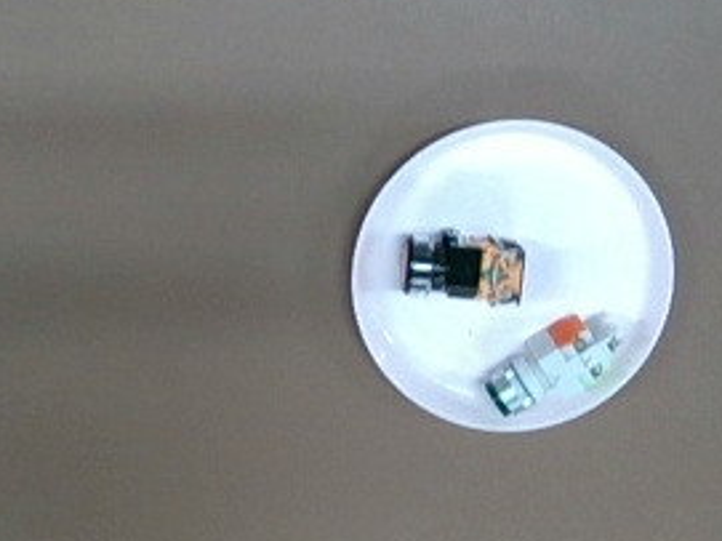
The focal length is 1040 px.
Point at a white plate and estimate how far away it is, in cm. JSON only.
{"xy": [542, 187], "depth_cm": 59.2}
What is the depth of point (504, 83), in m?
0.59
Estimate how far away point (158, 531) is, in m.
0.65
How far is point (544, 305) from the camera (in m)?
0.61
